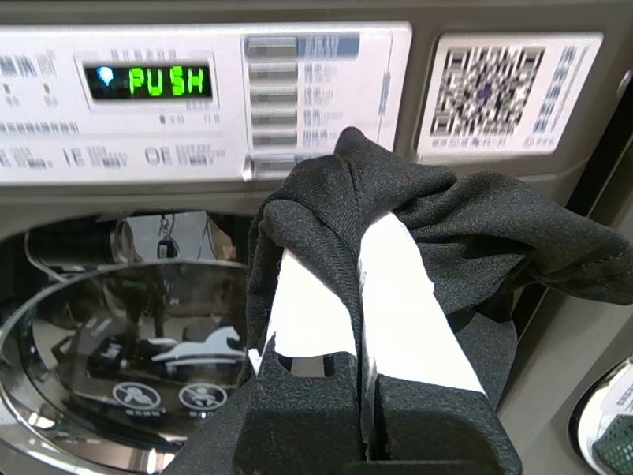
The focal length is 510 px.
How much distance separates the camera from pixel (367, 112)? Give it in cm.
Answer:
31.7
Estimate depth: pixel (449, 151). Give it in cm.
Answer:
35.2
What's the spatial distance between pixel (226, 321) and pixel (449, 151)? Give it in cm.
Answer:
26.4
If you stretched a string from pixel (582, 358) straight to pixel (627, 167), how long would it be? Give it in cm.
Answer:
22.7
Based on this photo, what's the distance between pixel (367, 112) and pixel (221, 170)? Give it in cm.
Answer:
10.1
